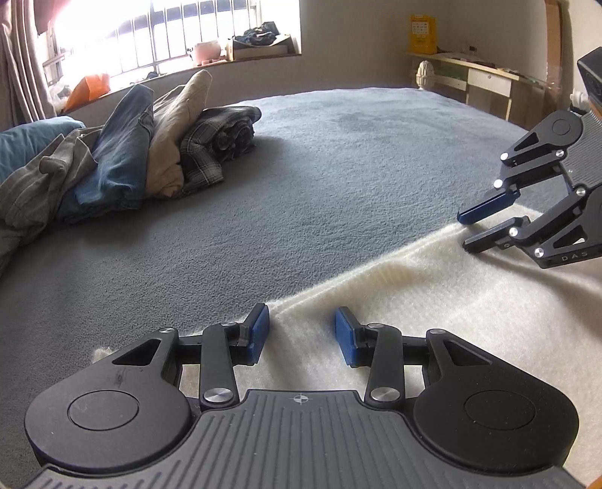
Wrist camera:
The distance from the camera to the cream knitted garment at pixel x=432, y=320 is 14.8 cm.
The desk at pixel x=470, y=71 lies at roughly 111.5 cm from the camera.
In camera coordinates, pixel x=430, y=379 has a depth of 7.6 cm.
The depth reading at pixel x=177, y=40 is 152.0 cm.
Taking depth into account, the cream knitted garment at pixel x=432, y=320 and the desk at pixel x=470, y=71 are 163.1 cm apart.
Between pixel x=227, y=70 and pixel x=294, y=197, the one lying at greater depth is pixel x=227, y=70.
